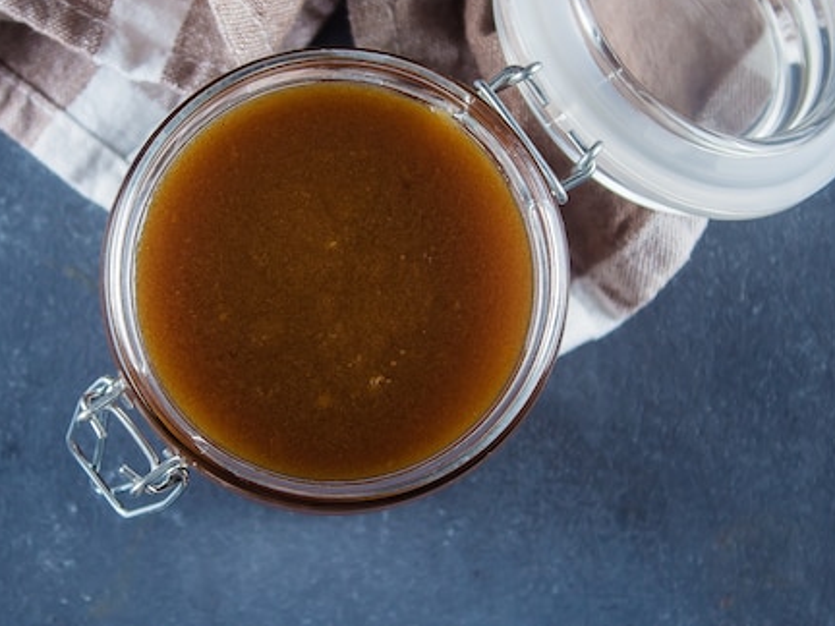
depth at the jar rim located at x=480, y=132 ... 42.9 centimeters
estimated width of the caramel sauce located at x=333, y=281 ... 8.0 centimeters
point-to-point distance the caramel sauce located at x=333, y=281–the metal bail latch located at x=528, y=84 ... 5.9 centimeters
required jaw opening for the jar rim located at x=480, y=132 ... 9.3 centimeters
